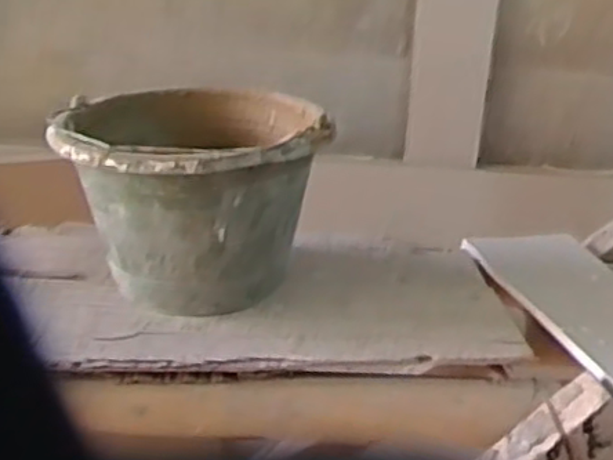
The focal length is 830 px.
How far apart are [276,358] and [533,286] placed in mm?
280

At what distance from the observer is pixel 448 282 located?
78.9 cm

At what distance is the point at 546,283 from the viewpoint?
0.796 metres

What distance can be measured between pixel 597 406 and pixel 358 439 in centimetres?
17.7

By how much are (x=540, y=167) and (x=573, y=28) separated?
0.681 ft

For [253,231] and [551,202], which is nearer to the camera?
[253,231]

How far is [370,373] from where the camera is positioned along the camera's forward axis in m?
0.655

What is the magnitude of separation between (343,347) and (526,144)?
0.747 m

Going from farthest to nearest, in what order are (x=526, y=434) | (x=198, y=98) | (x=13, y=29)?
(x=13, y=29), (x=198, y=98), (x=526, y=434)

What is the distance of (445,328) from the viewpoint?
27.42 inches

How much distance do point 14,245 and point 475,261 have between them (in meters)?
0.459

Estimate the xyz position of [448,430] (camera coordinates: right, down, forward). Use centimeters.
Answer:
(10.9, 15.5, 65.1)

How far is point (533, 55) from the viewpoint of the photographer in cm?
124.4

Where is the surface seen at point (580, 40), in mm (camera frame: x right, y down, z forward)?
(402, -278, 1250)

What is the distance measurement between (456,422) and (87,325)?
0.308 m

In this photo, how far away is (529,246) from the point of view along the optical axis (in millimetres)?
897

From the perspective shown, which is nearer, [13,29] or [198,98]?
[198,98]

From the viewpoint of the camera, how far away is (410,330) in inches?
27.31

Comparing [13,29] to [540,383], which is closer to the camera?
[540,383]

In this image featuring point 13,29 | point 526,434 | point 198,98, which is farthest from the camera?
point 13,29

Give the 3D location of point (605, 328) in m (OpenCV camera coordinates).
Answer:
(0.244, 0.080, 0.696)

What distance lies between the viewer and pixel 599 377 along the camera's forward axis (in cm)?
62.8

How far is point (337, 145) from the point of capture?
132.0 cm
